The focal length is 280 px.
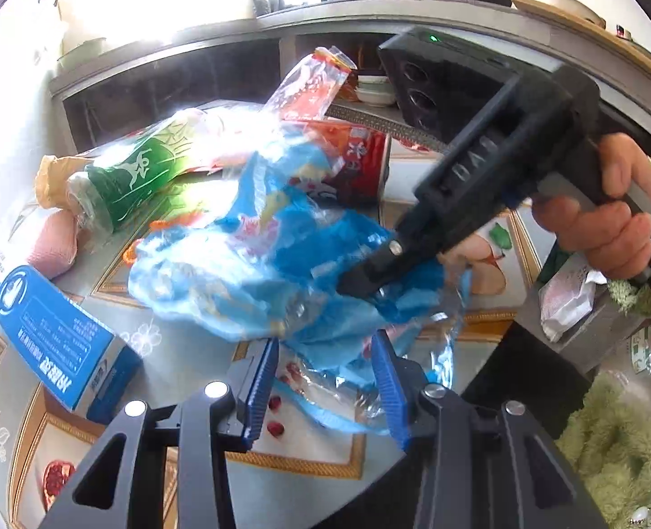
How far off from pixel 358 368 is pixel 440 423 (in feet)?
0.196

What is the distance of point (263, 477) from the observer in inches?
3.36

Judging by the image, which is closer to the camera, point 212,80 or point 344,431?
point 344,431

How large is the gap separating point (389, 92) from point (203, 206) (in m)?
0.905

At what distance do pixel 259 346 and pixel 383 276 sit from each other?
0.190ft

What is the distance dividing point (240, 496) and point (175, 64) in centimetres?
142.8

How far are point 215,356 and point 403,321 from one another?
0.094 m

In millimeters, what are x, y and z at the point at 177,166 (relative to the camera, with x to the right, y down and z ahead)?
(-148, -100, 238)

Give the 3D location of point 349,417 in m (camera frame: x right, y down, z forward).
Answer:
(0.011, 0.065, 0.105)

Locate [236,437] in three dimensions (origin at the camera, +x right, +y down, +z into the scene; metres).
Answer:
(-0.024, 0.046, 0.061)

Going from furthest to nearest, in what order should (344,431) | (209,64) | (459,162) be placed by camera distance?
(209,64)
(344,431)
(459,162)

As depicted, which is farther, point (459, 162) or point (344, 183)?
point (344, 183)

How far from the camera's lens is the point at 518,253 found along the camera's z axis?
17.9 centimetres

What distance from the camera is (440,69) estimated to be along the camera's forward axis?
0.082 m

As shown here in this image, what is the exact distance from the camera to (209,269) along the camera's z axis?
0.115 meters

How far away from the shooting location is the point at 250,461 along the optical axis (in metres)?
0.090

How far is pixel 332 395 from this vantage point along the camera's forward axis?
11.3 cm

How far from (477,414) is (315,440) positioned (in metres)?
0.066

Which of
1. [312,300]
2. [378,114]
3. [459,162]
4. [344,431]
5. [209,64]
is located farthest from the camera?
[209,64]

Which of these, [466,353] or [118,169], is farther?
[118,169]

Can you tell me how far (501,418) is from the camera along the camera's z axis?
60 millimetres

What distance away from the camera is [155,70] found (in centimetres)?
81.5

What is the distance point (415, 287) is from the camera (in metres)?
0.126
